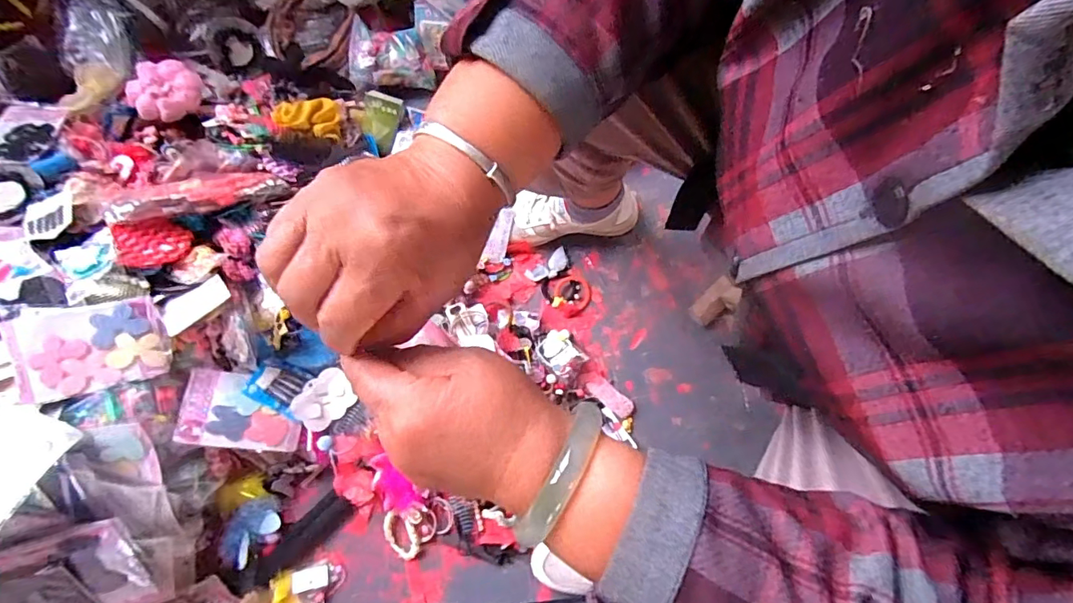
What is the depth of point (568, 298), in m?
0.765
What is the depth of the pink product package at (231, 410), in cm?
66.6
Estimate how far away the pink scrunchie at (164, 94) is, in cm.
75.1
